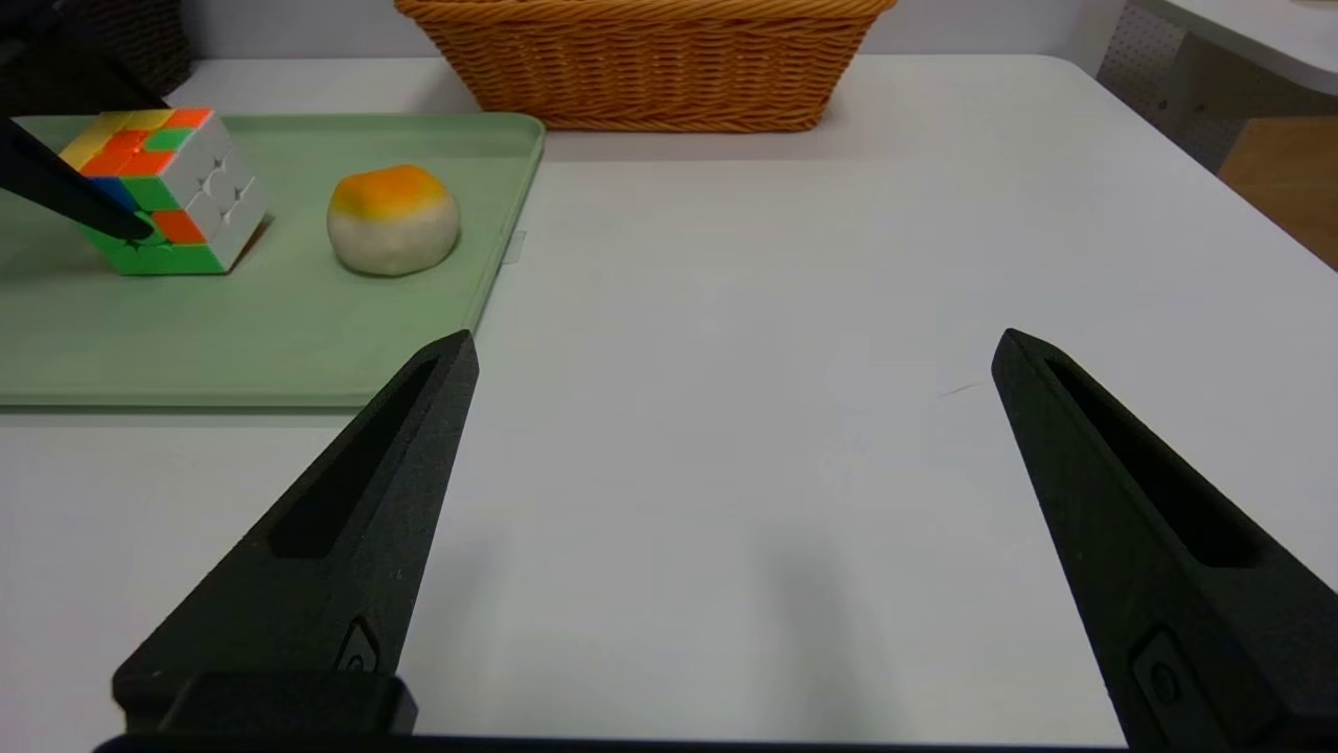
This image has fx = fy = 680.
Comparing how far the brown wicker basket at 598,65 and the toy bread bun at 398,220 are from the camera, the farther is the brown wicker basket.
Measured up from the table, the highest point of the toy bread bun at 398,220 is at 40 millimeters.
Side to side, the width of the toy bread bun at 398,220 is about 61 millimeters.
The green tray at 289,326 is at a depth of 300 millimeters.
